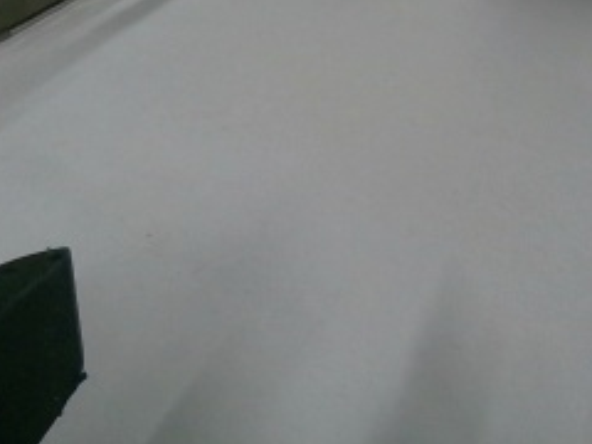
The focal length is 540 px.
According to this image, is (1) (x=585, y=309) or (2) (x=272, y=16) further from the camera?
(2) (x=272, y=16)

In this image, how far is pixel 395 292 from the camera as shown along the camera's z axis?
0.503 feet

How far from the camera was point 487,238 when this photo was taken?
17.2 cm

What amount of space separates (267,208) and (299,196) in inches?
0.47

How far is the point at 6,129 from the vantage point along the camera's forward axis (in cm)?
17.4

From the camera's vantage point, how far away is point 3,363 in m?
0.068

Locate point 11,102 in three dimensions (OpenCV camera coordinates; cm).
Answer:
(-9.7, -4.1, 18.2)

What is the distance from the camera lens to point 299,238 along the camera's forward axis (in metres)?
0.161

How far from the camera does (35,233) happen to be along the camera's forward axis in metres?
0.150

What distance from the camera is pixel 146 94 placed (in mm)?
194

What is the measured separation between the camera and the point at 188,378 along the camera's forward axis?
0.129m

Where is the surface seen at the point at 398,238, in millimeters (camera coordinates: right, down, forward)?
(32, 5, 166)

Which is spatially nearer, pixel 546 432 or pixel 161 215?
pixel 546 432

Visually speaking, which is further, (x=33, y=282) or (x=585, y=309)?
(x=585, y=309)

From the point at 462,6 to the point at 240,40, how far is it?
0.396ft

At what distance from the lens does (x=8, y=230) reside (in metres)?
0.149

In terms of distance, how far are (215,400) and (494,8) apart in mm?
241

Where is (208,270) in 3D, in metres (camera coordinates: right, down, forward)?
(-0.024, 0.013, 0.150)

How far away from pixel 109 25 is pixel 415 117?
12.8 centimetres

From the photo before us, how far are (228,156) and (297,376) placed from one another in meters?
0.079

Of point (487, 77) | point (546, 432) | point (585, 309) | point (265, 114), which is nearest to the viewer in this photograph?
point (546, 432)

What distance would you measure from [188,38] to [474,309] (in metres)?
0.153

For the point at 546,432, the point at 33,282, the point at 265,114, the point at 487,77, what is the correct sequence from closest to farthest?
the point at 33,282
the point at 546,432
the point at 265,114
the point at 487,77
